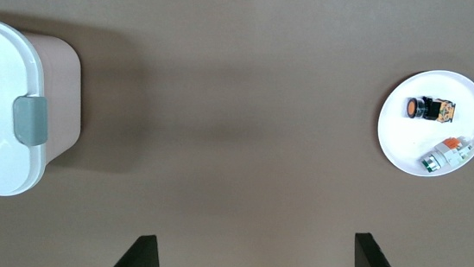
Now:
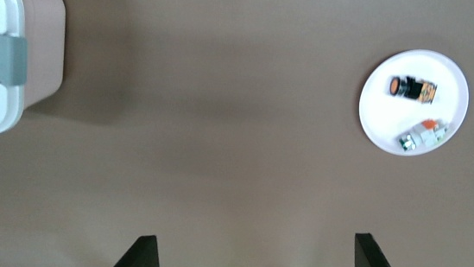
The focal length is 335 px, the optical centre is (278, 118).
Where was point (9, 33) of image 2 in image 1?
[29, 94]
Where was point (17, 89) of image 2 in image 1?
[39, 147]
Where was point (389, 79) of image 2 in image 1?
[406, 101]
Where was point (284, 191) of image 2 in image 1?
[309, 224]
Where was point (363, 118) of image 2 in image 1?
[383, 143]
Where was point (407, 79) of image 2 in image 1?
[424, 99]
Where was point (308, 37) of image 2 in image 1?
[320, 67]
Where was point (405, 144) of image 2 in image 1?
[429, 166]
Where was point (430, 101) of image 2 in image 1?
[450, 120]
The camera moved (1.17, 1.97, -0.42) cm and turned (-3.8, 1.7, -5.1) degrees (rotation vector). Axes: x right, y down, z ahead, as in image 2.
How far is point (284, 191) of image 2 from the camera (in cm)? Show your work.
Match in image 1: (309, 224)
Lens distortion: small
Corrected for the turn = (309, 224) rotated by (3.8, -1.7, 5.1) degrees = (290, 202)
Shift in y = 202 − 191 = 11 px
Pixels from centre = 202 − 118 = 84 px
Depth = (focal length × move down − pixels from centre × move ahead) ÷ shift = (335 × 1.97 − 84 × (-0.42)) ÷ 11 = (659.95 − (-35.28)) ÷ 11 = 695.23 ÷ 11 = 63.2 cm
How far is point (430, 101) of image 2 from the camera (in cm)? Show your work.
Match in image 1: (450, 120)
Lens distortion: small
Corrected for the turn = (450, 120) rotated by (3.8, -1.7, 5.1) degrees = (438, 113)
Shift in y = 113 − 101 = 12 px
Pixels from centre = 113 − 118 = -5 px
Depth = (focal length × move down − pixels from centre × move ahead) ÷ shift = (335 × 1.97 − (-5) × (-0.42)) ÷ 12 = (659.95 − 2.1) ÷ 12 = 657.85 ÷ 12 = 54.8 cm
